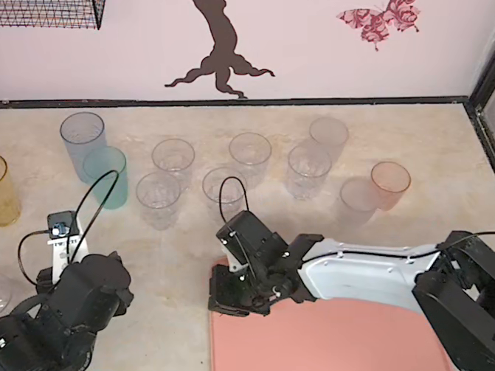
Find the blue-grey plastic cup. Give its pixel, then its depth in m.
(82, 133), 1.043 m
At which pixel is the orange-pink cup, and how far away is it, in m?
(391, 180), 1.006 m
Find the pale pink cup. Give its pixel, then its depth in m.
(358, 195), 0.988 m
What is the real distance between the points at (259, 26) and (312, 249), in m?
0.609
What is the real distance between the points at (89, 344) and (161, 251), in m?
0.453
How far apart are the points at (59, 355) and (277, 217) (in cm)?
60.7
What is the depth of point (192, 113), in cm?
122.4
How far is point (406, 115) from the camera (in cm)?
120.7
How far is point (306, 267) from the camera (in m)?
0.654
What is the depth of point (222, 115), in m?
1.221
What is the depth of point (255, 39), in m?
1.168
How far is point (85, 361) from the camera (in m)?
0.569
